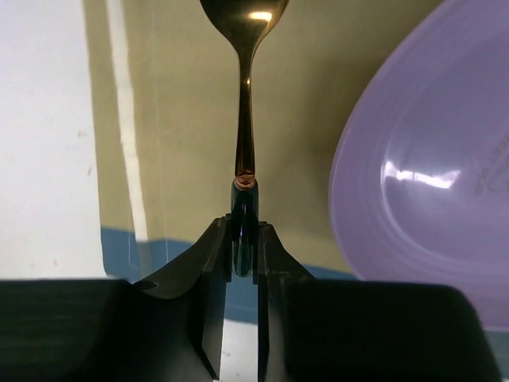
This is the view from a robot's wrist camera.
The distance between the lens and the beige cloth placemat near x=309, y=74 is 142 millimetres.
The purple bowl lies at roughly 166 millimetres from the camera.
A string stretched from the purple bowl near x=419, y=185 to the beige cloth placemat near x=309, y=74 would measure 84 millimetres.
